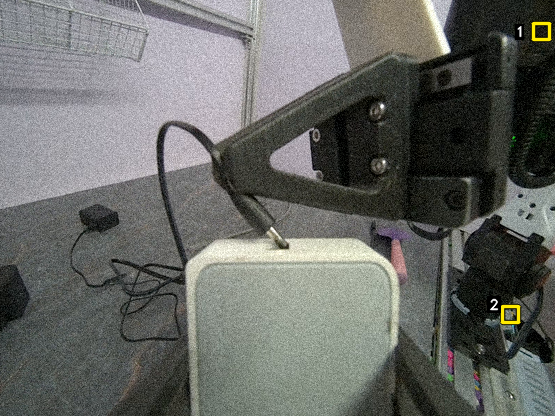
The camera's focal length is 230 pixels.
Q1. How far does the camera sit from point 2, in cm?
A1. 37 centimeters

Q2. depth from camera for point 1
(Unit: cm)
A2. 12 centimeters

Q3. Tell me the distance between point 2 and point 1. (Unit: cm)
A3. 44 centimeters

